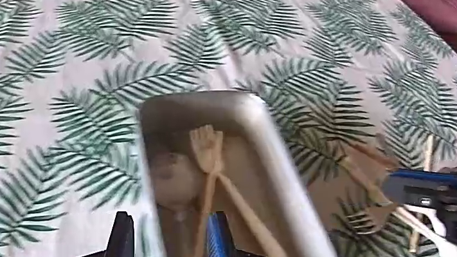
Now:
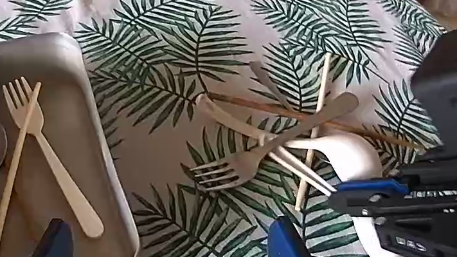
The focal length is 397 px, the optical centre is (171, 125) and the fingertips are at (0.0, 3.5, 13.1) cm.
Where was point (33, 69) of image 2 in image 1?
[216, 119]
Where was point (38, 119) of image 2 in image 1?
[220, 163]
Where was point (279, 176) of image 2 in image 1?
[400, 228]
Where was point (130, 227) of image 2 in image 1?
out of view
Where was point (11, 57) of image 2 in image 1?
[200, 105]
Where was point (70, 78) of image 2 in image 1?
[243, 131]
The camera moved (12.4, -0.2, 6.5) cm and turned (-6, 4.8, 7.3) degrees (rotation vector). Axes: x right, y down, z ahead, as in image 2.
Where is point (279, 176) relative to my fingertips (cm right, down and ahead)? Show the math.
Same point in image 1: (400, 228)
Lens distortion: too large to triangulate
Estimated depth ~ 29.9 cm
Right of the camera ~ 8.4 cm
Down from the camera ~ 4.0 cm
Offset = (right, down, depth) - fingertips = (8.4, 4.0, 29.9) - (0.0, 3.5, 13.1) = (8.4, 0.5, 16.8) cm
Would closing now pinch that exact spot? no
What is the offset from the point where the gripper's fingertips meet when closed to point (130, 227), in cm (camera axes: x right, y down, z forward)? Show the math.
Same point in image 1: out of view, so can't triangulate
Estimated depth ~ 21.0 cm
Right of the camera = (x - centre x) * depth / focal length = (130 - 171) * 21.0 / 397 = -2.2 cm
Down from the camera = (y - centre y) * depth / focal length = (227 - 125) * 21.0 / 397 = 5.4 cm
Offset = (right, down, depth) - fingertips = (-2.2, 5.4, 21.0) - (0.0, 3.5, 13.1) = (-2.2, 1.9, 7.9) cm
Would closing now pinch that exact spot? no
